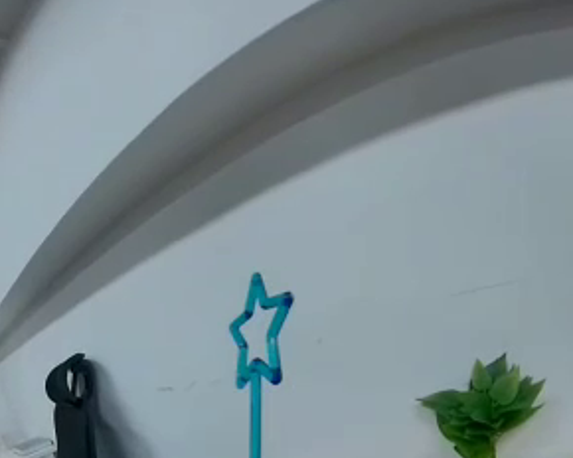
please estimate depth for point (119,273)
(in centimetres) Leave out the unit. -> 79.6
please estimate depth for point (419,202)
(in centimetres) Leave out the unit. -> 48.1
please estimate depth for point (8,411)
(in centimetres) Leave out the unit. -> 142.3
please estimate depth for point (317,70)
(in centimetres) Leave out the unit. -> 55.4
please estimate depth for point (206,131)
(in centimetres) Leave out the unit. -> 62.2
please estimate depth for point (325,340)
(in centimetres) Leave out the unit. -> 51.1
